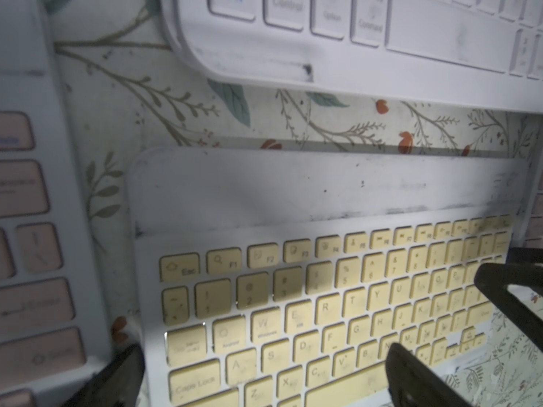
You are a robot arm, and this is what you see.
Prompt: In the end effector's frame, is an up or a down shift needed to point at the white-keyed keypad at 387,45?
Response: You'd move up.

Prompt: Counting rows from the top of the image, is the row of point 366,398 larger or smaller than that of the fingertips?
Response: The row number is larger for point 366,398.

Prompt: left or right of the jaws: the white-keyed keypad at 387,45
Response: From what I can see, right.

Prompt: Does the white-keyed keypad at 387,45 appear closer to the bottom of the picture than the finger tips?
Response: No.

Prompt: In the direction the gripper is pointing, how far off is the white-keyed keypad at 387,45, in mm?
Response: I'd say 46 mm.

